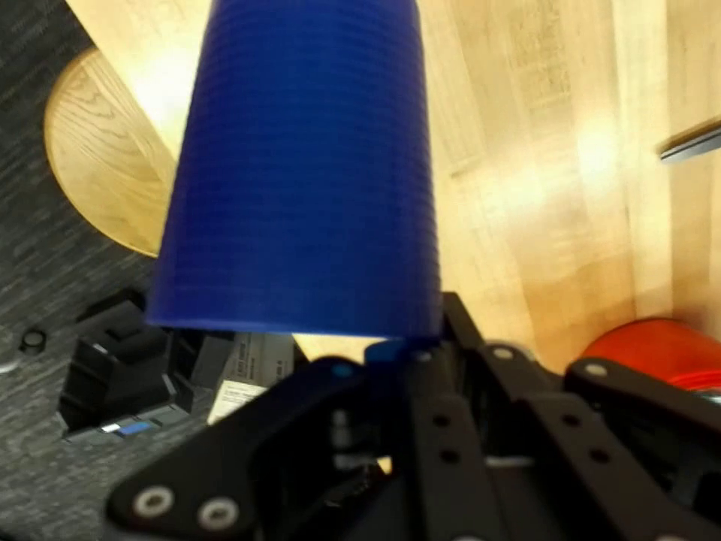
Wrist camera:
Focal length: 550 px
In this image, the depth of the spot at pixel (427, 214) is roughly 14.3 cm.
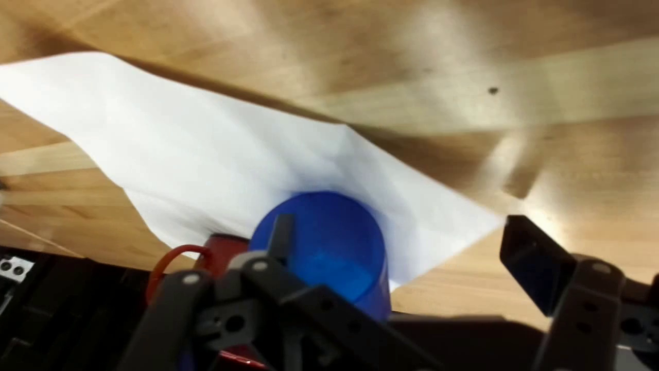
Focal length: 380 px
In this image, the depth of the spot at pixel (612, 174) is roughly 12.5 cm.
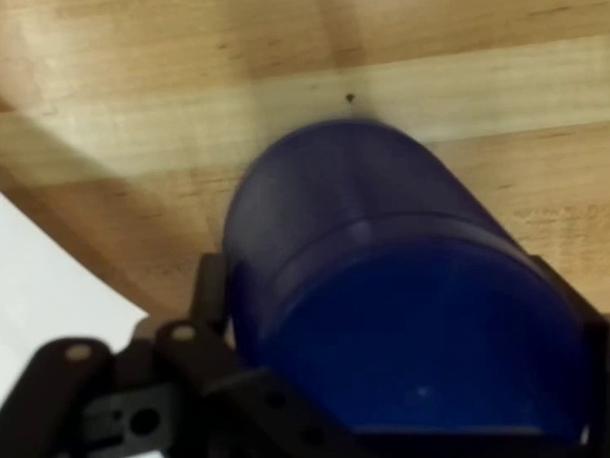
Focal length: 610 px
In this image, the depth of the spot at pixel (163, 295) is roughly 21.6 cm.
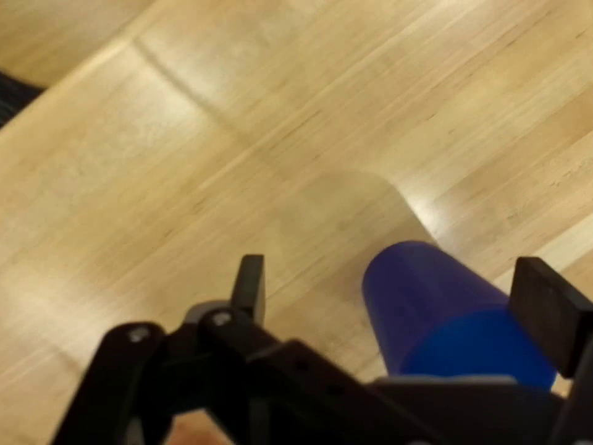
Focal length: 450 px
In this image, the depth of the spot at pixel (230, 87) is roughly 25.3 cm.
